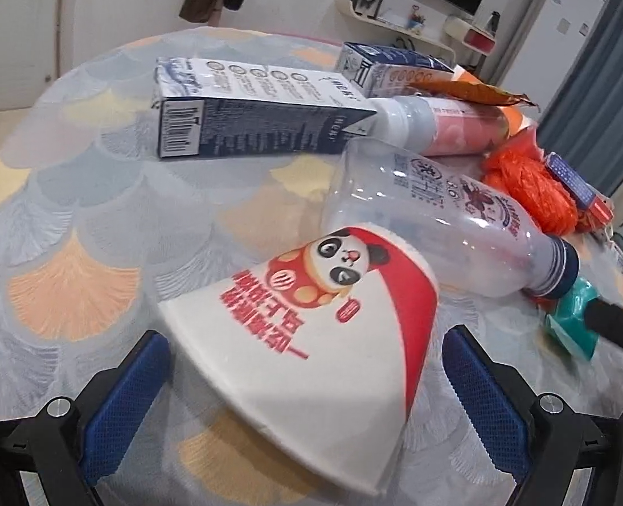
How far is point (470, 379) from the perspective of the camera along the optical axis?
0.091 m

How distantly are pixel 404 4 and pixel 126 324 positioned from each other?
7.340ft

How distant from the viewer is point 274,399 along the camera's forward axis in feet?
0.298

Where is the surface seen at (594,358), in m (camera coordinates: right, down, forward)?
(0.205, 0.079, 0.184)

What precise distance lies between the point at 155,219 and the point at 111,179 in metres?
0.037

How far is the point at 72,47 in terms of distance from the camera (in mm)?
1120

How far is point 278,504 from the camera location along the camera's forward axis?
0.304 ft

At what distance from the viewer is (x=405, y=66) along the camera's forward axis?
0.806 feet

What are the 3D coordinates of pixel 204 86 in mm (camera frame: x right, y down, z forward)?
(-54, -85, 159)

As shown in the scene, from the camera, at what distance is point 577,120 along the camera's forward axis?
2.124 metres

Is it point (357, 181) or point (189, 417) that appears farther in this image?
point (357, 181)

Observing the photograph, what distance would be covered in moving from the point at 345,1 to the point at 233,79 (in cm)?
182.6

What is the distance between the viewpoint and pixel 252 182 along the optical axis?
184 mm

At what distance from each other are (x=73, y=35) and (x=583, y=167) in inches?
138.02

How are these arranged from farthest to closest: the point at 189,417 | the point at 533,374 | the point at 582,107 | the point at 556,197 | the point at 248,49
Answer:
the point at 582,107, the point at 248,49, the point at 556,197, the point at 533,374, the point at 189,417

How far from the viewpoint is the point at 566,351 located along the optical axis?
0.589 ft

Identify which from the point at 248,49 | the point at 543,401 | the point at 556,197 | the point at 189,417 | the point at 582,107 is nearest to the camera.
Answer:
the point at 543,401

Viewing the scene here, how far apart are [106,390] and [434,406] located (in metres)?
0.123

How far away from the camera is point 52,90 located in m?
0.184

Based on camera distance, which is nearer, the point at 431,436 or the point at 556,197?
the point at 431,436

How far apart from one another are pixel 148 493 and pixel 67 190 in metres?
0.138

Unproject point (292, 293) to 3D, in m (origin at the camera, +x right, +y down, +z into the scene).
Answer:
(-0.006, 0.012, 0.105)
